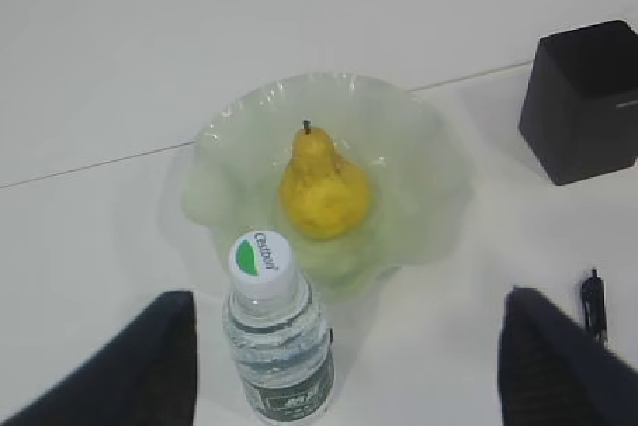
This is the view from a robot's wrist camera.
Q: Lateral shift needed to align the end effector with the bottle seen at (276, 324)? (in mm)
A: left 34 mm
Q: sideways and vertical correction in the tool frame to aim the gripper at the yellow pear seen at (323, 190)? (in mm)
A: left 13 mm, then down 134 mm
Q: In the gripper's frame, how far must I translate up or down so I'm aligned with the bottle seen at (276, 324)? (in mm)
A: down 135 mm
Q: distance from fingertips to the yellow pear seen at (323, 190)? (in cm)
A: approximately 38.9 cm
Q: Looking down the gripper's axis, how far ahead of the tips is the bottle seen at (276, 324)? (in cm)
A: approximately 19.9 cm
